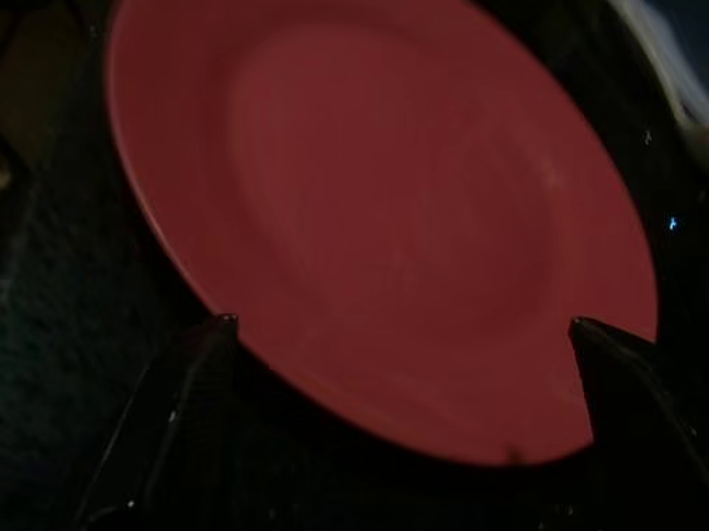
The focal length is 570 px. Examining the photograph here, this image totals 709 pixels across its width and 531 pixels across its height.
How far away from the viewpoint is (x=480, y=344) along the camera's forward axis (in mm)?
183

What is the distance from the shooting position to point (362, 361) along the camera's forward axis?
0.152 m

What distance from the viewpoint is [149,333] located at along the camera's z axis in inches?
5.37

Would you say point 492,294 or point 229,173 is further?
point 492,294

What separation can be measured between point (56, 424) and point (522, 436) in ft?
0.385

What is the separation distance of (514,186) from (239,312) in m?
0.154

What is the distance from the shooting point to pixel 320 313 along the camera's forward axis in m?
0.156

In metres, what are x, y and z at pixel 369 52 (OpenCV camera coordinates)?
(0.006, -0.090, 0.239)

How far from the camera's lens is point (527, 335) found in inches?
7.71

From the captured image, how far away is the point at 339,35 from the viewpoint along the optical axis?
231mm

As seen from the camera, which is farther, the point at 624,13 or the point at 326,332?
the point at 624,13

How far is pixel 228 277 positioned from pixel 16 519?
0.212 feet

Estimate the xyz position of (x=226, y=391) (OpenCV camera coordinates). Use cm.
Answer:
(-2.2, 2.1, 9.8)

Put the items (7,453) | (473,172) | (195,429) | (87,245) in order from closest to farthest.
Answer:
(195,429)
(7,453)
(87,245)
(473,172)

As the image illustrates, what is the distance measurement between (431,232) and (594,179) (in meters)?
0.108

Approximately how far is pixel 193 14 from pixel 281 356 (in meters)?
0.114

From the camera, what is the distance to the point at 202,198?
15.2cm

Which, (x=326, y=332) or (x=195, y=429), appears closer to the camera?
(x=195, y=429)

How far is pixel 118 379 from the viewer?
12.9cm

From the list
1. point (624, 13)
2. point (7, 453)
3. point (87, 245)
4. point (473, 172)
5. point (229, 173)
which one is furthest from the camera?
point (624, 13)

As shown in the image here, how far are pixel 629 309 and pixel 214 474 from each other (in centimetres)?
18.8

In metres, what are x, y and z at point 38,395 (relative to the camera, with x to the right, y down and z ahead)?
(-0.066, 0.027, 0.120)

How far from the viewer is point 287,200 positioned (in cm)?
17.4
